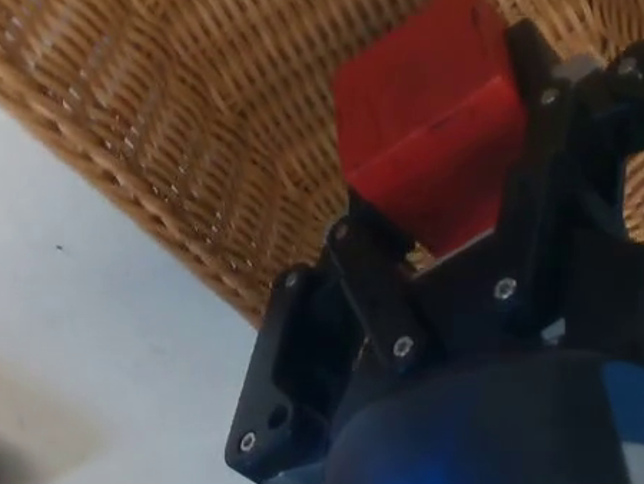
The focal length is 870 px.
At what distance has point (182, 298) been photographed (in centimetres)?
43.2

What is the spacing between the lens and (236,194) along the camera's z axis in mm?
339

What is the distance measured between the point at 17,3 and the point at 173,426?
307mm

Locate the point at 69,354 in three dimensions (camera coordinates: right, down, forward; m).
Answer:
(-0.130, 0.058, 0.455)

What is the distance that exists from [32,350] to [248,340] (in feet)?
0.36

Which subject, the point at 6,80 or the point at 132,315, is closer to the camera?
the point at 6,80

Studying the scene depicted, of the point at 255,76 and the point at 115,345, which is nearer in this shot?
the point at 255,76

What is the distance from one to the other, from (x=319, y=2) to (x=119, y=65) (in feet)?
0.24

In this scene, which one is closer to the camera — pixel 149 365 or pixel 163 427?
pixel 149 365

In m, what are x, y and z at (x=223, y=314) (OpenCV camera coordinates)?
(-0.050, 0.037, 0.444)

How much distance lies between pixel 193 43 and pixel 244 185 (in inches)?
2.30

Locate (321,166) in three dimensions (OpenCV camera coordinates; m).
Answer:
(0.000, -0.031, 0.362)

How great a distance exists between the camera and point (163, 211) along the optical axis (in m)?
0.30

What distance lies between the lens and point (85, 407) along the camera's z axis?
0.49 metres

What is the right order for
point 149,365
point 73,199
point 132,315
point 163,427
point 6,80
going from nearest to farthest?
point 6,80
point 73,199
point 132,315
point 149,365
point 163,427

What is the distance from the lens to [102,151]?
0.924ft

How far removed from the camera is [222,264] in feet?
1.06

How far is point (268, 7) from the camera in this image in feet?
1.01

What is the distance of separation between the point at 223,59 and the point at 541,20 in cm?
11.8

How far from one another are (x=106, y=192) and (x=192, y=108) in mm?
51

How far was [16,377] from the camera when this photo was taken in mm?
464

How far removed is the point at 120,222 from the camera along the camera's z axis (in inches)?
15.37

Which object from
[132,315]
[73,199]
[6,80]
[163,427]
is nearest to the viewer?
[6,80]
